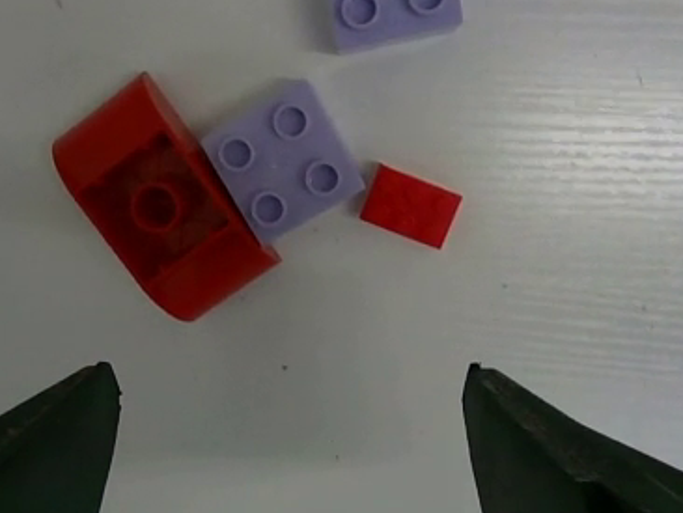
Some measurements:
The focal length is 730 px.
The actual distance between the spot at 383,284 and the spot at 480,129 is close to 5.1 cm.
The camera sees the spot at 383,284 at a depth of 21.2 cm.
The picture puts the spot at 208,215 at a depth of 19.7 cm.
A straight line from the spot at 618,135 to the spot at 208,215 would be 11.3 cm long.
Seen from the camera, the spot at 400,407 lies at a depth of 22.0 cm.
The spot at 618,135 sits 20.2 cm from the camera.
